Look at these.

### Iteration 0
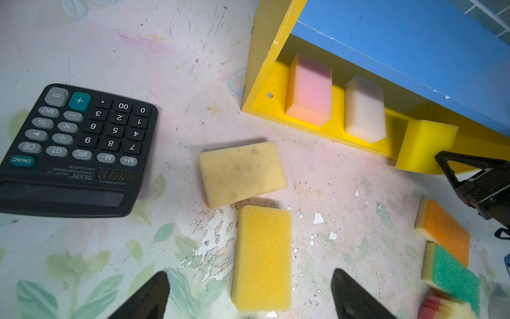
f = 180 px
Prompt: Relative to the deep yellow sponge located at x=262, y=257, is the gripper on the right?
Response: No.


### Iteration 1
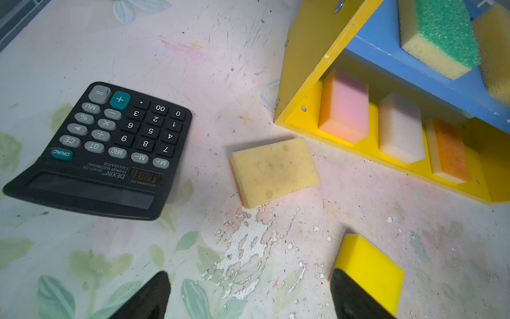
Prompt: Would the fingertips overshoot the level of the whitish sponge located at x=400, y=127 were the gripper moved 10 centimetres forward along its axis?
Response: No.

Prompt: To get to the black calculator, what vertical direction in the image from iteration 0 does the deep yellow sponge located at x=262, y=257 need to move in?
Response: Up.

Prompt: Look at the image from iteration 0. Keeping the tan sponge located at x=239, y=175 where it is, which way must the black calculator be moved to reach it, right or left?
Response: Right.

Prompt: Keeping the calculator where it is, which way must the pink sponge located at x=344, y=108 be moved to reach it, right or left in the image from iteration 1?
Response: Left.

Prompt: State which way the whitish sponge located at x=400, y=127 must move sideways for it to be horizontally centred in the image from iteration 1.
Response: Left.

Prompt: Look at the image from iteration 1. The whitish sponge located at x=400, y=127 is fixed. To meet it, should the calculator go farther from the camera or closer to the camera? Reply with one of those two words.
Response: Farther.

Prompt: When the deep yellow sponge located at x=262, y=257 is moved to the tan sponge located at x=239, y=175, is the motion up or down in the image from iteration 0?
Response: Up.

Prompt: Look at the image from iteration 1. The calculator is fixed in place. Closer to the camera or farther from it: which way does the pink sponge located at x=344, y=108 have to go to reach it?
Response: Closer.

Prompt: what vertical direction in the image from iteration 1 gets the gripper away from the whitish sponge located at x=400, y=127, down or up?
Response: Down.

